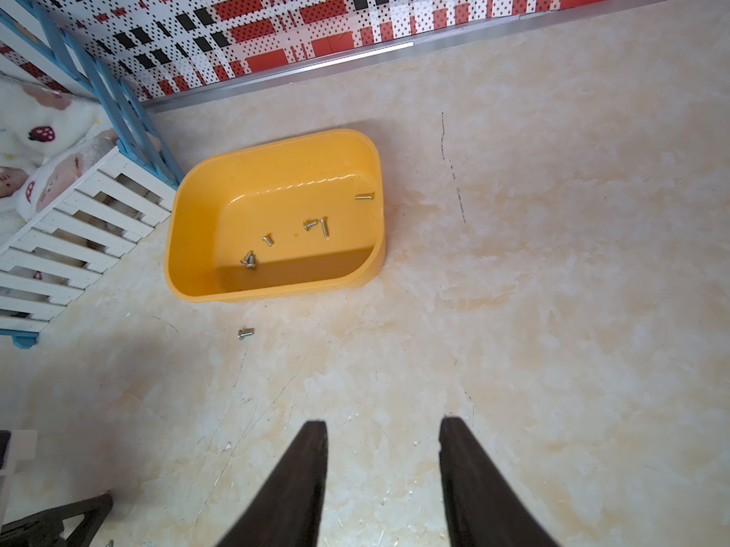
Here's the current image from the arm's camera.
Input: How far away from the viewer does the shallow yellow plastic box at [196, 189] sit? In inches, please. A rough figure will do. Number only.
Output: 15
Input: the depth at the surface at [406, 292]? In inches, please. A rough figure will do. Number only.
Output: 13
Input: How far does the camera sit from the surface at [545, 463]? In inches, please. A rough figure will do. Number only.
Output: 10
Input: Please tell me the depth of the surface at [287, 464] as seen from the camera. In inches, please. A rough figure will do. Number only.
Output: 3
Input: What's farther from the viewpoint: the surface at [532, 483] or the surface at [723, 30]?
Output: surface at [723, 30]
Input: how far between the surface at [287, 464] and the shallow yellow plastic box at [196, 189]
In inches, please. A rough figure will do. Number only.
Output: 15
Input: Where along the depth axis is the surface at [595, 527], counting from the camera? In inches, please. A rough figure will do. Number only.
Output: 10
